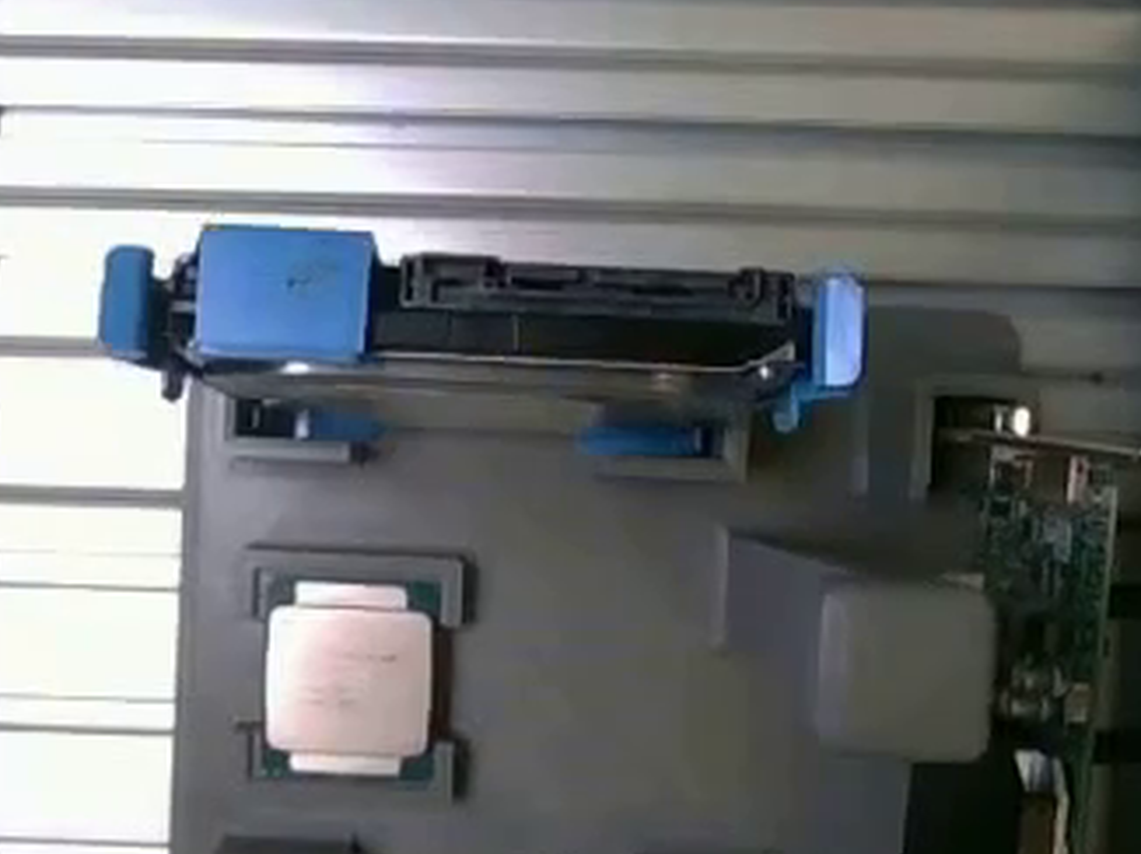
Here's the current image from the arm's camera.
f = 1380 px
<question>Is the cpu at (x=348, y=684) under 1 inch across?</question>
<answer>No.</answer>
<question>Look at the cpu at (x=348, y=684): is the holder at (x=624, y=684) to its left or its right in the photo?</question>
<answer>Right.</answer>
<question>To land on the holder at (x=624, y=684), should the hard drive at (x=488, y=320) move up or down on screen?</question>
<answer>Down.</answer>
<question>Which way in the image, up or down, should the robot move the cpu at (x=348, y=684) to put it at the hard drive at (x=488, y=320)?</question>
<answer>Up.</answer>
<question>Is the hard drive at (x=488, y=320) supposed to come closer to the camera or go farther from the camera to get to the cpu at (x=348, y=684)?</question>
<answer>Farther.</answer>
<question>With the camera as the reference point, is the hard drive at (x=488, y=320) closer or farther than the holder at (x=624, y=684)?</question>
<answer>Closer.</answer>
